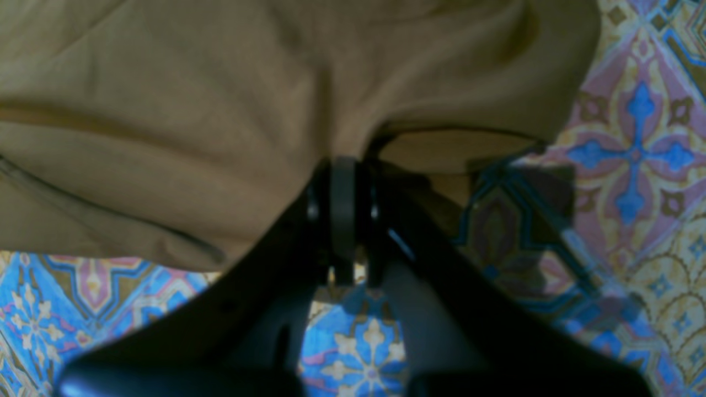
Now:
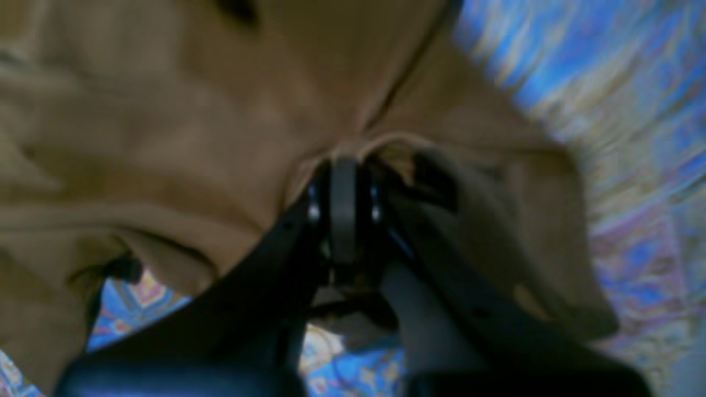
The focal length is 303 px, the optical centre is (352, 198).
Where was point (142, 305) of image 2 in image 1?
[92, 311]
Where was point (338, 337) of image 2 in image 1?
hidden
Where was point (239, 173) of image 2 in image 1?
[137, 142]
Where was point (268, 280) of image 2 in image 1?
on the gripper
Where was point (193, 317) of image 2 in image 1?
on the gripper
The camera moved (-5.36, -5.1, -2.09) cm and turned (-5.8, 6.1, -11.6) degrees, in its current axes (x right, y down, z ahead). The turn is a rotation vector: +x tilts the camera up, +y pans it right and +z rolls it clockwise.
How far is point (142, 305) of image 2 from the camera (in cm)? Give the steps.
In image 1: (92, 311)
Lens distortion: small
Without the rotation = (92, 311) rotated by (5.8, -6.1, 11.6) degrees = (21, 226)
Parallax in x = 21 - 142 = -121 px
Pixels from centre = 21 - 352 = -331 px
Depth = (focal length * move right - pixels from centre * move ahead) / parallax = (303 * (-5.36) - (-331) * (-2.09)) / (-121) = (-1624.08 - 691.79) / (-121) = -2315.87 / (-121) = 19.1 cm
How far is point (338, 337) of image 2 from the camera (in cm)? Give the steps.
In image 1: hidden, so can't triangulate
Estimated depth ≈ 19.3 cm
